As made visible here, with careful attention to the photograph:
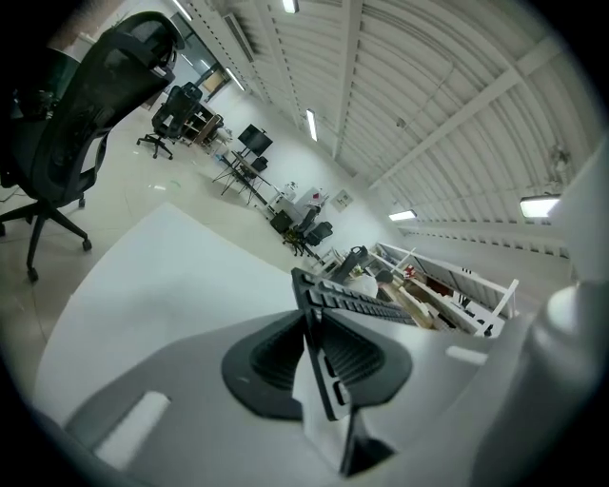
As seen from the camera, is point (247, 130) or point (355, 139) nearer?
point (355, 139)

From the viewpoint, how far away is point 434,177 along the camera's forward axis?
1.81m

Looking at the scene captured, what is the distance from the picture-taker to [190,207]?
1454 millimetres

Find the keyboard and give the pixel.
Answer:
(356,300)

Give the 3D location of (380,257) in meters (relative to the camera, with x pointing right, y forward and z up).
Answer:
(1.826, 3.355, -0.408)

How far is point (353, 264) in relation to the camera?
1.43 m

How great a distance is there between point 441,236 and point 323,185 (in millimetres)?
3481

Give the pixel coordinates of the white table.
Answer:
[162,276]

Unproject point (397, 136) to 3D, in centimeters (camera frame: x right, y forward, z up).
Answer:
(148.7, 183.3, 172.2)

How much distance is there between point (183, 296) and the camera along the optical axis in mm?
194

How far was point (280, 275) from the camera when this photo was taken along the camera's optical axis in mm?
507

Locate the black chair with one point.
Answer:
(86,104)

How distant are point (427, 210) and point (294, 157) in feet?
12.97

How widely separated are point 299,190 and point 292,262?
7.906 ft

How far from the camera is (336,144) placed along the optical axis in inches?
129.37

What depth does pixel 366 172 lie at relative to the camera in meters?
3.67

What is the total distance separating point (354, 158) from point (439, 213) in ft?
8.41

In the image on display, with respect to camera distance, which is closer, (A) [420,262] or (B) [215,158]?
(A) [420,262]

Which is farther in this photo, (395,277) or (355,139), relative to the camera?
(355,139)

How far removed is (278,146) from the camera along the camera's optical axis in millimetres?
4094
